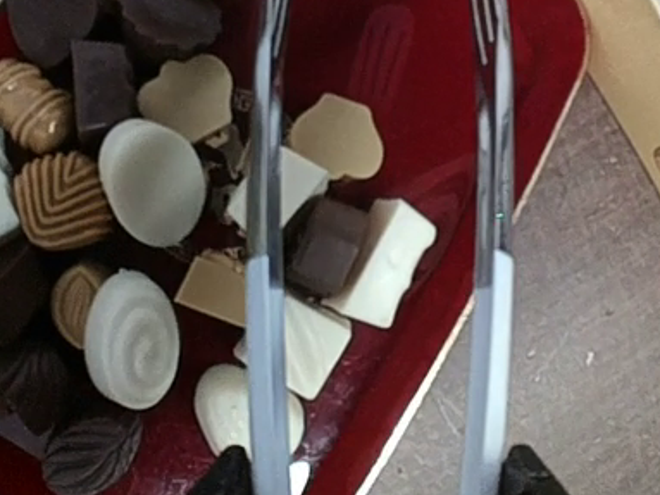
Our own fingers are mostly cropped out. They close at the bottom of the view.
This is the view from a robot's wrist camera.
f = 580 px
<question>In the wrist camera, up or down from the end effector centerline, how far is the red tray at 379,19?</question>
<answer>0.055 metres up.</answer>
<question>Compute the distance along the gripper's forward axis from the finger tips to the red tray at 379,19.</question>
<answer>0.131 metres.</answer>
